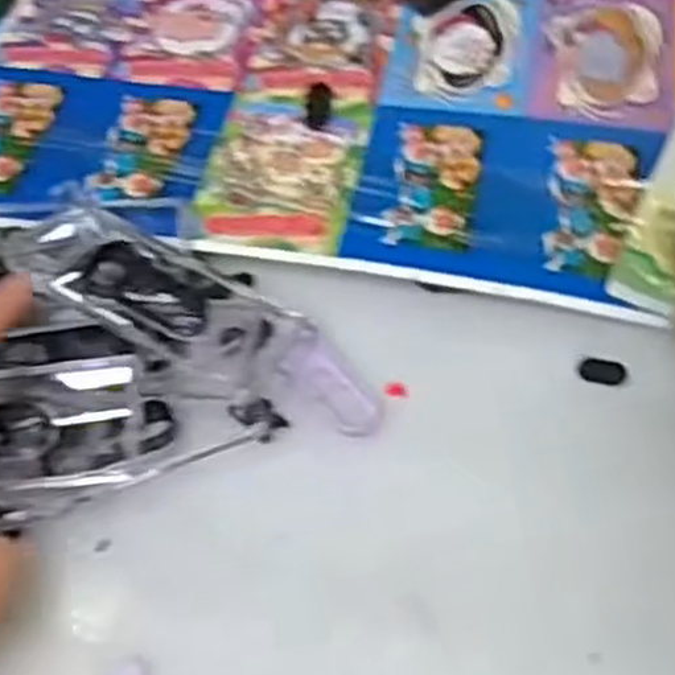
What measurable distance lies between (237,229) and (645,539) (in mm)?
194

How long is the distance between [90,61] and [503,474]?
0.932 feet

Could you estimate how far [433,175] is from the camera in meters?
0.427

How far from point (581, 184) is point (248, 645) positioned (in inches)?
8.70

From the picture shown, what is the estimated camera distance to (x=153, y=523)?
1.208 ft

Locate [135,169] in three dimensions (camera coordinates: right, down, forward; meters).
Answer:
(-0.089, -0.074, 0.441)

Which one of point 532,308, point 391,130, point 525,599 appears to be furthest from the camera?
point 391,130

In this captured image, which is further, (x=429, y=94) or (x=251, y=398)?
(x=429, y=94)

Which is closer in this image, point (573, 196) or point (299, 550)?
point (299, 550)

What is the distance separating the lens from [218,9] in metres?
0.505

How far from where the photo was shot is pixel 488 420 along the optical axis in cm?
38.1

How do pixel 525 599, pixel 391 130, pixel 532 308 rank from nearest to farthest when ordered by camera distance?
1. pixel 525 599
2. pixel 532 308
3. pixel 391 130

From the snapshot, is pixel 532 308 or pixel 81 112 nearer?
pixel 532 308

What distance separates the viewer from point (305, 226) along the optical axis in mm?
414

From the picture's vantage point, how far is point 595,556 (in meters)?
0.359

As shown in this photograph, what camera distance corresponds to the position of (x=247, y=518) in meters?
0.368

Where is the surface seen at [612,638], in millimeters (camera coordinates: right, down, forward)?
(90, 97, 346)

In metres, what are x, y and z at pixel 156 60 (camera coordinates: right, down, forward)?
(-0.089, -0.136, 0.486)

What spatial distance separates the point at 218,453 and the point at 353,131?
157 millimetres

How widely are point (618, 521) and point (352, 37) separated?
258 mm

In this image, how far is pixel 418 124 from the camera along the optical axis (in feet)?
1.453

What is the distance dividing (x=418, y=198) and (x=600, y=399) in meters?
0.109

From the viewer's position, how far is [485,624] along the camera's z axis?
35.0 cm
